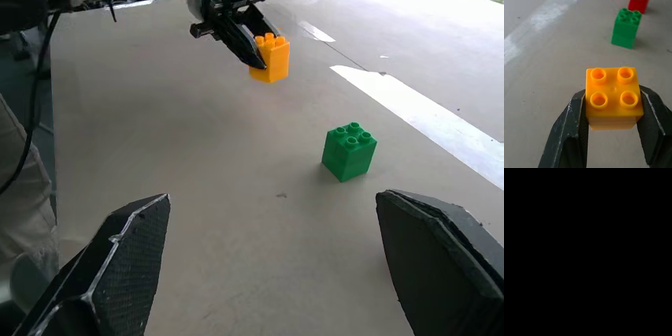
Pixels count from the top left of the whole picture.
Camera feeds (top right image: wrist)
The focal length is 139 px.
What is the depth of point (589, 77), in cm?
9.2
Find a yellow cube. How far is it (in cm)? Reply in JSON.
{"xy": [613, 97], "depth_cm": 8.3}
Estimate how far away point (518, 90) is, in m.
0.159
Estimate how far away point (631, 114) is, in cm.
7.8
